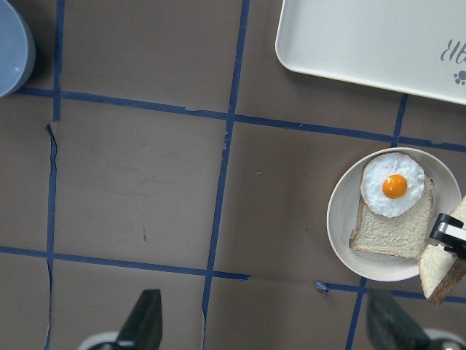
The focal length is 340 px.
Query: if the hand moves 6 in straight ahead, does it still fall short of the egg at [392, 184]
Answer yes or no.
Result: Yes
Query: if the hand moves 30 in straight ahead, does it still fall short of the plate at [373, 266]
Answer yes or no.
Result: No
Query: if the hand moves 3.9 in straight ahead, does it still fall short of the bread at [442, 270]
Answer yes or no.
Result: Yes
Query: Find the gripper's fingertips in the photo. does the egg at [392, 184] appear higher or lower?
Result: Higher
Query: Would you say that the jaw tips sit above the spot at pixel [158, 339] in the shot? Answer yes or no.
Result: Yes
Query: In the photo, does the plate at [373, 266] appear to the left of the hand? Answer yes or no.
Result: No
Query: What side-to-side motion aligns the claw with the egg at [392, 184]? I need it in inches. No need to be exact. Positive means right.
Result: 8
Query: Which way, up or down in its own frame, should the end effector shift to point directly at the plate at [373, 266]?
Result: down
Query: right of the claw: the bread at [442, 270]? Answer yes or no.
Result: Yes
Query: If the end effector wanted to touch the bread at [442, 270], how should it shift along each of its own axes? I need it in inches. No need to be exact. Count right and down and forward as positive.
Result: [8, 3, 8]
